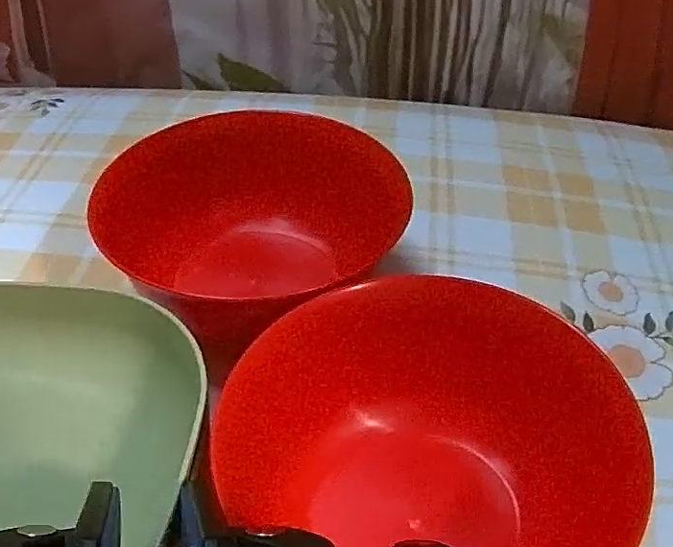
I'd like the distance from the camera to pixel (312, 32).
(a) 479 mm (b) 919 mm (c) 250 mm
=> a
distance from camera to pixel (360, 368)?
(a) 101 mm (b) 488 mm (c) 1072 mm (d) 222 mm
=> d
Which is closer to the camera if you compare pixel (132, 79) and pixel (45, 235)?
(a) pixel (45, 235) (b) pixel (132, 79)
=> a
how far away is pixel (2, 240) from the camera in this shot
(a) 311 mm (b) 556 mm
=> a
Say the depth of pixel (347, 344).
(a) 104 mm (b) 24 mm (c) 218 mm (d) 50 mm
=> c
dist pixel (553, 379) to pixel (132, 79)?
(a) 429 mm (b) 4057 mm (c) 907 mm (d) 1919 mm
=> a
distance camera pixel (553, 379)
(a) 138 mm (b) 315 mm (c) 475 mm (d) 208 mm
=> d
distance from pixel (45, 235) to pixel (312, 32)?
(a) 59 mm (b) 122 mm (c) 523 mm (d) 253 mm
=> d
